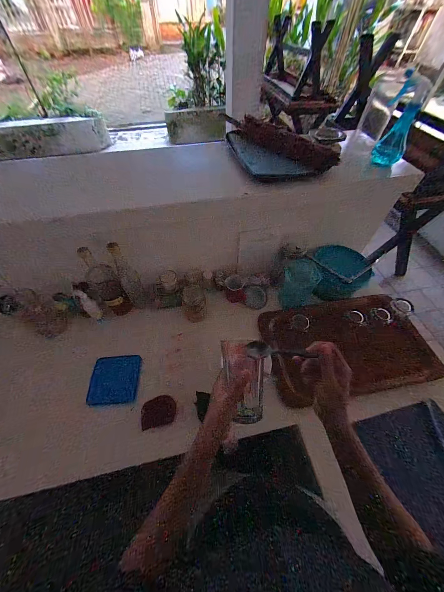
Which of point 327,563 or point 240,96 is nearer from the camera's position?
point 327,563

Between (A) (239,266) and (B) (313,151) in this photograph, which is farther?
(A) (239,266)

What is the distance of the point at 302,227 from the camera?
73.0 cm

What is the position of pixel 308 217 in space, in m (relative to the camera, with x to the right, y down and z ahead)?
(0.284, -0.258, 0.715)

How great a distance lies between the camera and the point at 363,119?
100.5 centimetres

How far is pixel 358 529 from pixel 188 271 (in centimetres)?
70.8

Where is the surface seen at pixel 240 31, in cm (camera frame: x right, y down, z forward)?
(14.8, -208.9, 171.8)

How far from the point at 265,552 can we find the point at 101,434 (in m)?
0.487

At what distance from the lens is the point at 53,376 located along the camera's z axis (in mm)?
634

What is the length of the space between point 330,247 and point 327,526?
679mm

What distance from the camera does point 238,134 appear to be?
763mm

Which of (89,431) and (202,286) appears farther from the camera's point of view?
(202,286)

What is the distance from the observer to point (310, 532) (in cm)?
32.9

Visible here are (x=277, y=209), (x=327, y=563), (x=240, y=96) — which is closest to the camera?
(x=327, y=563)

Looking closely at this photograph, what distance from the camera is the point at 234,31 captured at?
1731 millimetres

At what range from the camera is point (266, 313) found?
29.61 inches

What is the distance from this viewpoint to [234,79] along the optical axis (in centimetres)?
193.6

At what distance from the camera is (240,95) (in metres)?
2.011

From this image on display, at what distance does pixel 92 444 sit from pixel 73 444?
0.046 m

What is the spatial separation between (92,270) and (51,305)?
19.7cm

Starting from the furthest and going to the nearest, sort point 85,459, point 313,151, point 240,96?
point 240,96
point 313,151
point 85,459

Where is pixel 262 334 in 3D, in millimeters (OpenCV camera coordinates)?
(140, 131, 745)

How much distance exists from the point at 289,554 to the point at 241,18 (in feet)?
9.296
